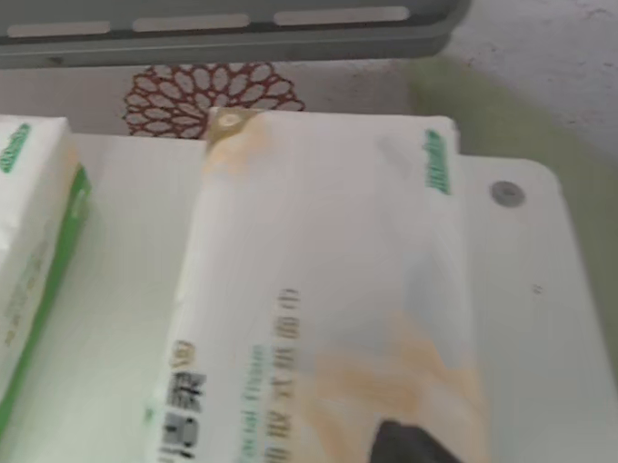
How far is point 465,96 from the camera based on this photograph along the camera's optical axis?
450 millimetres

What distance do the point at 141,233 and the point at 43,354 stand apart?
0.218 ft

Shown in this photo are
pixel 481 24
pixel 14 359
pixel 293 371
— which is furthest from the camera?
pixel 481 24

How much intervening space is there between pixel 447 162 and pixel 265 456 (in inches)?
4.43

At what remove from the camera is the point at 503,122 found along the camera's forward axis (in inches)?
17.25

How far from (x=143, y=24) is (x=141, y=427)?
0.242 meters

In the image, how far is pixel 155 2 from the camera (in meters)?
0.371

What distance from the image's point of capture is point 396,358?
0.186 metres

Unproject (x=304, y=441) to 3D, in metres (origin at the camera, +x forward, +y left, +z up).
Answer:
(0.172, 0.004, -0.048)

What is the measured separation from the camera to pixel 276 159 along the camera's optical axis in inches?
8.94

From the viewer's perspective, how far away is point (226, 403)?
0.176 m

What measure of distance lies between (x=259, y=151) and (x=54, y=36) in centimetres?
21.6

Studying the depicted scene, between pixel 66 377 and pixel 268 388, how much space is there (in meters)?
0.101

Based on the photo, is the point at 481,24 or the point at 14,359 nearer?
the point at 14,359

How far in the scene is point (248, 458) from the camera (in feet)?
0.558

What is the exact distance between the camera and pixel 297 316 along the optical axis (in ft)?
0.624

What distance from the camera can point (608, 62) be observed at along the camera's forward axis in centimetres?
54.2

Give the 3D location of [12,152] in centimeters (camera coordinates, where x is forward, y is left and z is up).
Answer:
(22.5, 11.8, 2.7)

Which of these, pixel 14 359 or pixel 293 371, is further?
pixel 14 359

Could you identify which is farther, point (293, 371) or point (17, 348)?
point (17, 348)

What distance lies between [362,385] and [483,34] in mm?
397

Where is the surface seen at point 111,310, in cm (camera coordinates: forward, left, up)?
(25.3, 8.2, -3.2)

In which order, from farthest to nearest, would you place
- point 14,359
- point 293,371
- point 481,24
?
point 481,24 → point 14,359 → point 293,371
